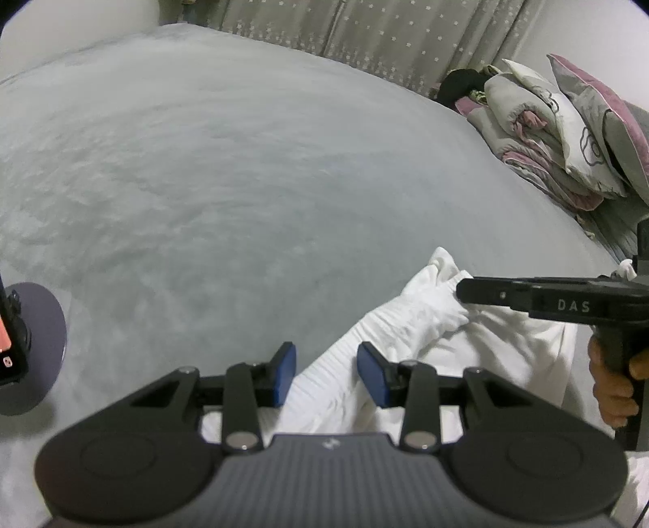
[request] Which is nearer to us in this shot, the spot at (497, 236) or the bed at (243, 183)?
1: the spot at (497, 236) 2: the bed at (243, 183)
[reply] 2: the bed at (243, 183)
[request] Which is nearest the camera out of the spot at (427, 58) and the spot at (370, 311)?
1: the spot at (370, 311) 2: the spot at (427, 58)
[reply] 1: the spot at (370, 311)
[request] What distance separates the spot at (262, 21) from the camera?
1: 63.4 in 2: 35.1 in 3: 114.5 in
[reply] 1: 63.4 in
